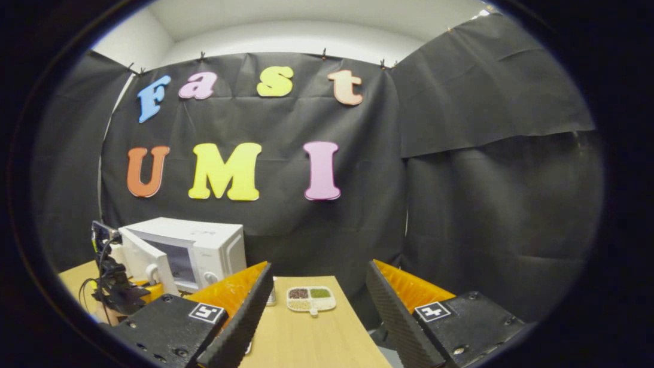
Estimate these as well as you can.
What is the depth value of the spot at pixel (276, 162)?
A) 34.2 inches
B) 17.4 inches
A
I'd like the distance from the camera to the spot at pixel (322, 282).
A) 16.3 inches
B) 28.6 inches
B
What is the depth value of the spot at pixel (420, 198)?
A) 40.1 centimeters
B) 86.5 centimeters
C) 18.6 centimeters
B
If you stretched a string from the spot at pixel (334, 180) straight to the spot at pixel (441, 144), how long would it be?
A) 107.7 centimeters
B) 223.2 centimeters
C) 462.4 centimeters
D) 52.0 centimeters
D
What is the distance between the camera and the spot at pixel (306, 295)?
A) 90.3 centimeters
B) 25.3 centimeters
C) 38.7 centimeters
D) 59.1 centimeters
D
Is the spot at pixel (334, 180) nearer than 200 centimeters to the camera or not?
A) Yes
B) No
A
